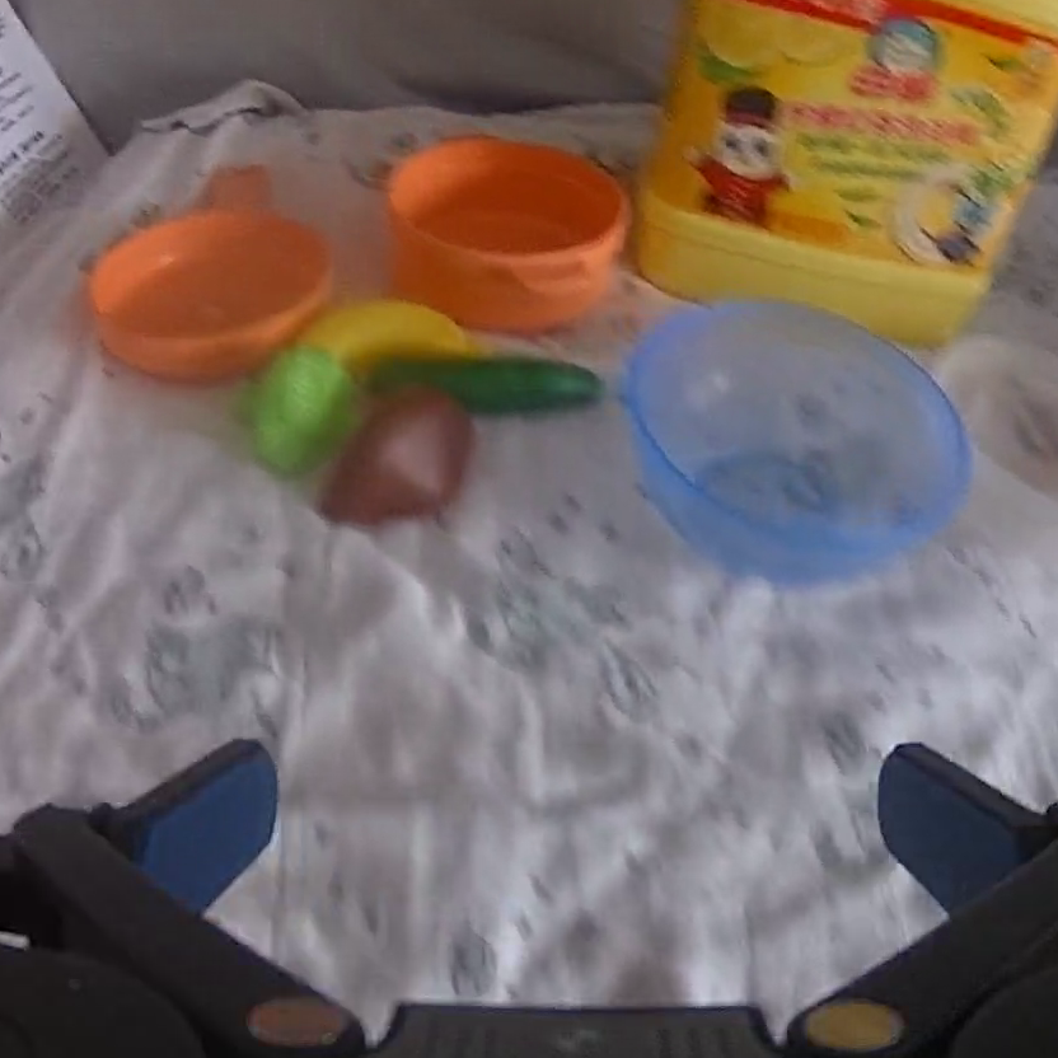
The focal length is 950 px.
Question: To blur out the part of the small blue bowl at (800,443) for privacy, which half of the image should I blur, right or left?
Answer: right

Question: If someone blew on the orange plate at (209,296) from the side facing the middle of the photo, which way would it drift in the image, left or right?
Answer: left

